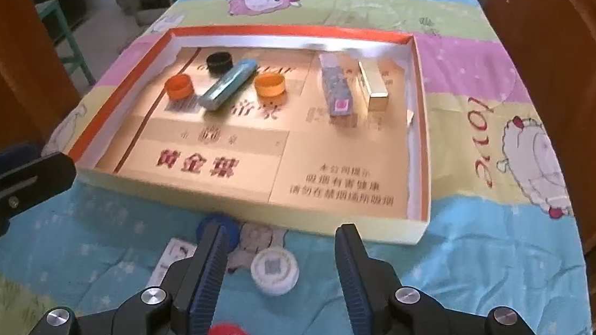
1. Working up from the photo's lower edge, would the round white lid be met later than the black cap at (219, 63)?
No.
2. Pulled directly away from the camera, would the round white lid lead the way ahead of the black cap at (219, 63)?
No.
